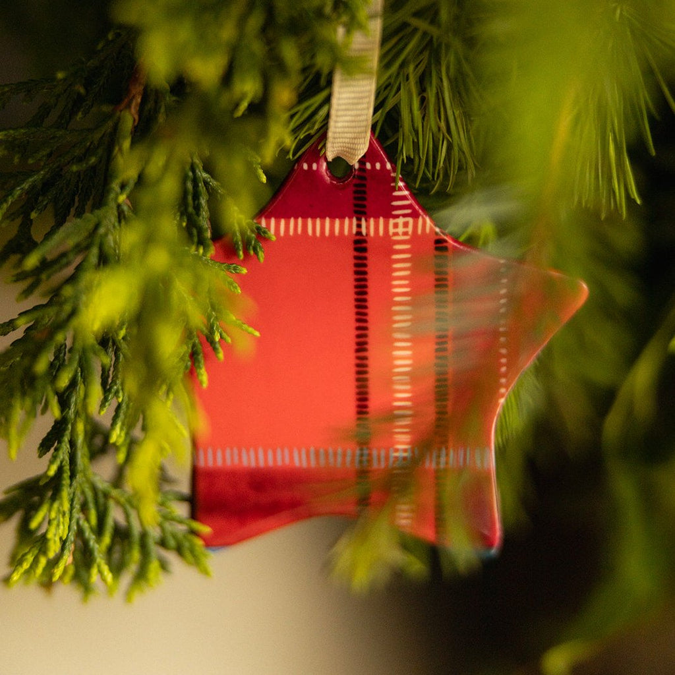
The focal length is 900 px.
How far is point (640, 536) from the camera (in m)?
0.123
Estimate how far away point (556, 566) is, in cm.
22.1
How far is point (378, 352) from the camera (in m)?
0.173
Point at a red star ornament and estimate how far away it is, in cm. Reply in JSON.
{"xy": [369, 366], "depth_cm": 17.3}
